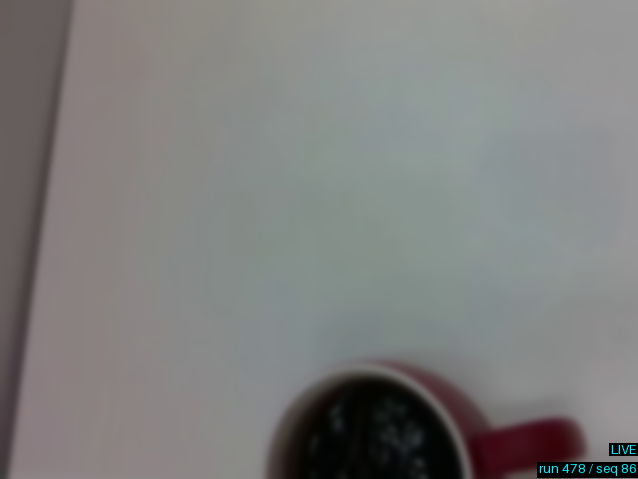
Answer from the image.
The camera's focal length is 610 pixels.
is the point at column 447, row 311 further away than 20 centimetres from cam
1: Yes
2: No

1

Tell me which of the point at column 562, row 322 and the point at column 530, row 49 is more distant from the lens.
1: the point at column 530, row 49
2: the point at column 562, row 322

1

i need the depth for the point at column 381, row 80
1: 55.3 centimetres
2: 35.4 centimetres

2

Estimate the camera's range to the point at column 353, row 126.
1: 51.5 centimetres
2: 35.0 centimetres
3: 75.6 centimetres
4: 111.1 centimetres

2

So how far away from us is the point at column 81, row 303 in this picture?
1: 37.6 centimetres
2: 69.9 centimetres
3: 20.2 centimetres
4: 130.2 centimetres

1

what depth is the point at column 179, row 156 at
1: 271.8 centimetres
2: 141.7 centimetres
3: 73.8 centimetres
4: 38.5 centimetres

4

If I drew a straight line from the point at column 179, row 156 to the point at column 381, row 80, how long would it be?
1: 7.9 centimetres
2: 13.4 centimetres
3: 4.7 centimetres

2

